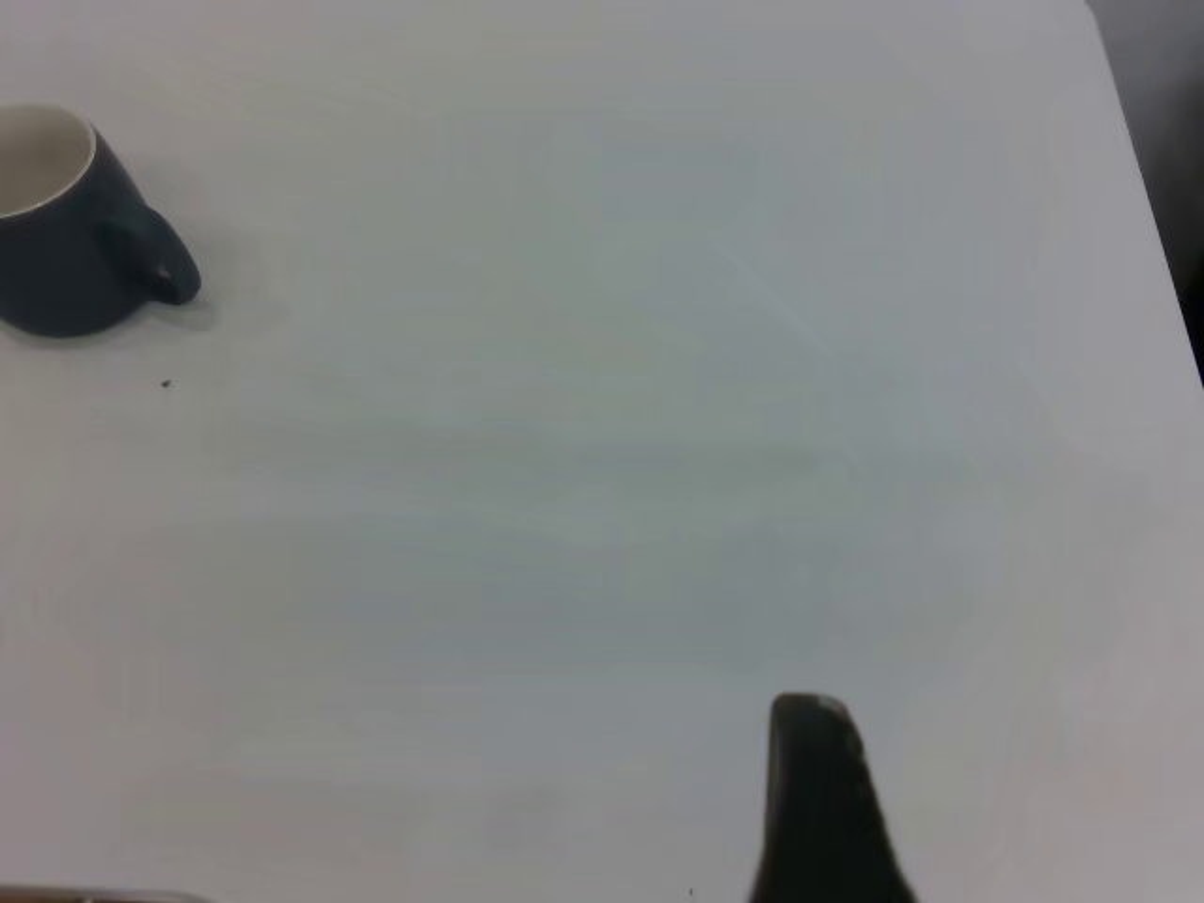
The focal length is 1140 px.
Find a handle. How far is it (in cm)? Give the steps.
Position in the image: (140, 239)
Edges: (120, 212), (182, 302)
Apparent size = √((182 - 120)² + (302 - 212)²) = 109 px
Real size ≈ 5.5 cm
Depth = focal length × real size / apparent size = 1140 × 5.5 / 109 = 57.5 cm
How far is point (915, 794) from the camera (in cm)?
46.1
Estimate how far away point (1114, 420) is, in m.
0.55
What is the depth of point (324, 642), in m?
0.50
